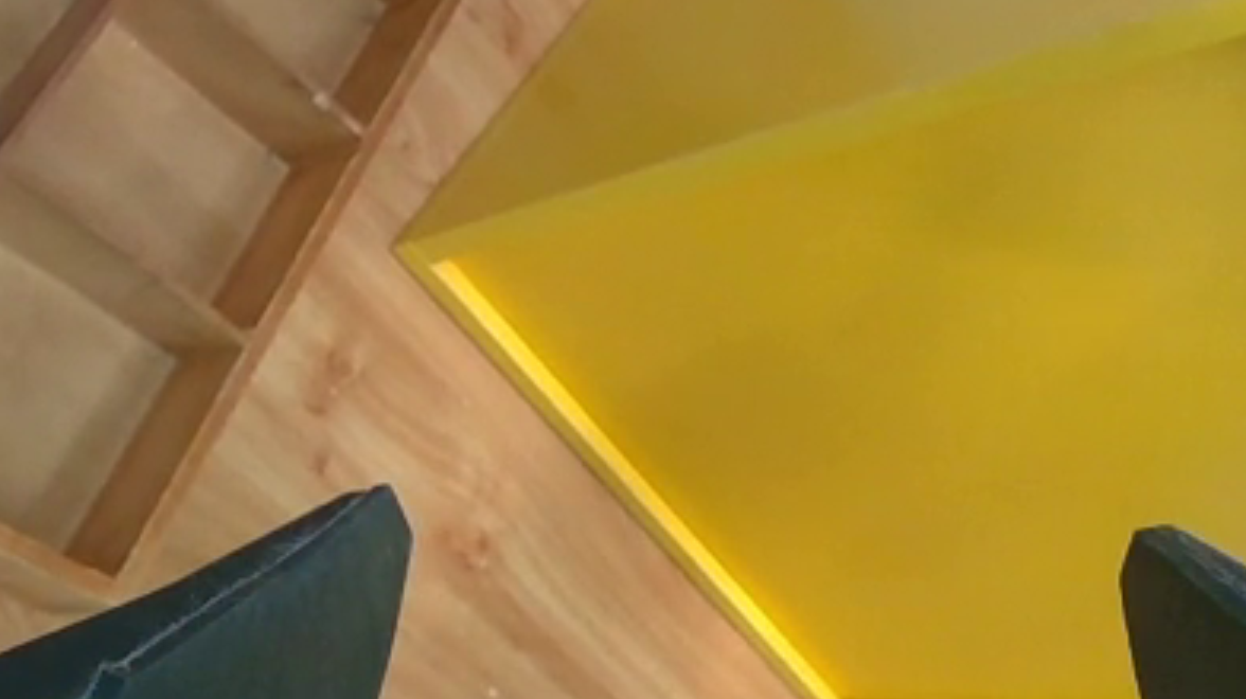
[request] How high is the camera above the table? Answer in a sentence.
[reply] It's 397 millimeters up.
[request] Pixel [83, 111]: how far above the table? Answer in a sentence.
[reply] It's 0 millimeters up.
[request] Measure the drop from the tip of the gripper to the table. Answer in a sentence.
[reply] The tips are 303 millimeters up.
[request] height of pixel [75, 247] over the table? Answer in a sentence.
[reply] It's 29 millimeters up.
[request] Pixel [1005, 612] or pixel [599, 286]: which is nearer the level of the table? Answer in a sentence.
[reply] Pixel [599, 286] is lower.
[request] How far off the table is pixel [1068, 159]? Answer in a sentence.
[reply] It's 263 millimeters up.
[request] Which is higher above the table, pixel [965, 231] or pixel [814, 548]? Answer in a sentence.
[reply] It's pixel [965, 231].
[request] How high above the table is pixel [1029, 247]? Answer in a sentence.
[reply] It's 239 millimeters up.
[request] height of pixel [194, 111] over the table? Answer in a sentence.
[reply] It's 0 millimeters up.
